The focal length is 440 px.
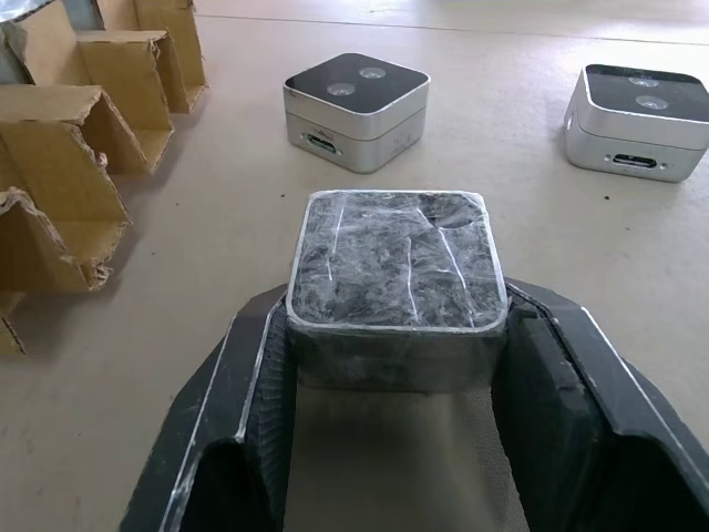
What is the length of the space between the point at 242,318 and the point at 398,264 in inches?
1.20

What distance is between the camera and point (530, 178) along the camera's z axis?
0.146 meters

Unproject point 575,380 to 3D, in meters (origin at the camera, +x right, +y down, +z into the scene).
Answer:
(0.031, 0.016, 0.060)

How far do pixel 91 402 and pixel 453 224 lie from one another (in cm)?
8.3

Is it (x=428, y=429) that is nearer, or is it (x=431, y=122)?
(x=428, y=429)

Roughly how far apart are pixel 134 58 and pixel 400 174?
90mm

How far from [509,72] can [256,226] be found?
0.152m

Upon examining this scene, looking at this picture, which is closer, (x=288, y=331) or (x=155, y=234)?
(x=288, y=331)

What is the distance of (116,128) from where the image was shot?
120 mm

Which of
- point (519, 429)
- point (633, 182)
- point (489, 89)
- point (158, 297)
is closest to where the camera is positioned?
point (519, 429)

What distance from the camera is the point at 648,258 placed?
0.118m

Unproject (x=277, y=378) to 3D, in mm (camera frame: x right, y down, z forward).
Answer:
(-12, 18, 69)

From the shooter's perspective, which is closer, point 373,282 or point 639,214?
point 373,282

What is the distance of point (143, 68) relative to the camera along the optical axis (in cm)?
13.5

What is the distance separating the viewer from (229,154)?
0.152 m

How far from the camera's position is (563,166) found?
0.151 metres

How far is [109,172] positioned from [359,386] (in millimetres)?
99

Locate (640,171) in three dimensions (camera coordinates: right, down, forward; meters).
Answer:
(0.096, -0.031, 0.145)

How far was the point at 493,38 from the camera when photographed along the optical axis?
0.786ft

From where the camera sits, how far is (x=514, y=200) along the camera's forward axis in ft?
0.451

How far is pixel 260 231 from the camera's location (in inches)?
4.94

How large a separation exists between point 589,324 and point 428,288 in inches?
1.04

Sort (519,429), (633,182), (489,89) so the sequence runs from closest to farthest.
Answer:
(519,429)
(633,182)
(489,89)
